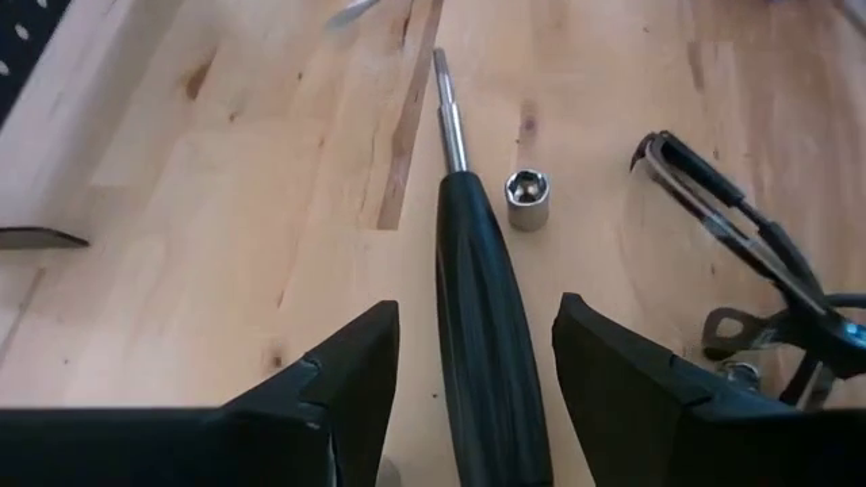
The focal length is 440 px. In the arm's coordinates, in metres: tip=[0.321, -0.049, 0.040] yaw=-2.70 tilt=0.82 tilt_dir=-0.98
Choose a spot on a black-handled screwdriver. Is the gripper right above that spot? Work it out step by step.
Black-handled screwdriver: pixel (489, 359)
Where the gripper would land: (484, 348)
Gap right in the image ~ 0.001 m
Gap up in the image ~ -0.003 m
Image right, in the arm's axes = (cos(yaw), sin(yaw)) = (cos(-2.70), sin(-2.70)) = (-0.904, -0.427)
Image up, in the arm's axes = (-sin(yaw), cos(yaw)) = (0.427, -0.904)
Move = gap right * image right + gap up * image up = 0.001 * (-0.904, -0.427) + (-0.003) * (0.427, -0.904) = (-0.002, 0.002) m
Target = tip + move = (0.321, -0.049) + (-0.002, 0.002) = (0.319, -0.047) m
Distance to move = sqrt((-0.002)**2 + 0.002**2) = 0.003 m
Lined up (within 0.02 m)? 0.003 < 0.02, so yes
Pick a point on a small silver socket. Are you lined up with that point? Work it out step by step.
Small silver socket: pixel (528, 184)
Where the gripper would land: (484, 348)
Gap right in the image ~ 0.019 m
Gap up in the image ~ 0.061 m
Image right, in the arm's axes = (cos(yaw), sin(yaw)) = (cos(-2.70), sin(-2.70)) = (-0.904, -0.427)
Image up, in the arm's axes = (-sin(yaw), cos(yaw)) = (0.427, -0.904)
Move = gap right * image right + gap up * image up = 0.019 * (-0.904, -0.427) + 0.061 * (0.427, -0.904) = (0.009, -0.063) m
Target = tip + move = (0.321, -0.049) + (0.009, -0.063) = (0.330, -0.112) m
Distance to move = sqrt(0.009**2 + (-0.063)**2) = 0.064 m
Lined up (within 0.02 m)? 0.064 >= 0.02, so no
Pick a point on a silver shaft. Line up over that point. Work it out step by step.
Silver shaft: pixel (449, 112)
Where the gripper would land: (484, 348)
Gap right in the image ~ -0.011 m
Gap up in the image ~ 0.112 m
Image right, in the arm's axes = (cos(yaw), sin(yaw)) = (cos(-2.70), sin(-2.70)) = (-0.904, -0.427)
Image up, in the arm's axes = (-sin(yaw), cos(yaw)) = (0.427, -0.904)
Move = gap right * image right + gap up * image up = -0.011 * (-0.904, -0.427) + 0.112 * (0.427, -0.904) = (0.058, -0.097) m
Target = tip + move = (0.321, -0.049) + (0.058, -0.097) = (0.379, -0.146) m
Distance to move = sqrt(0.058**2 + (-0.097)**2) = 0.113 m
Lined up to begin with (within 0.02 m)? 0.113 >= 0.02, so no
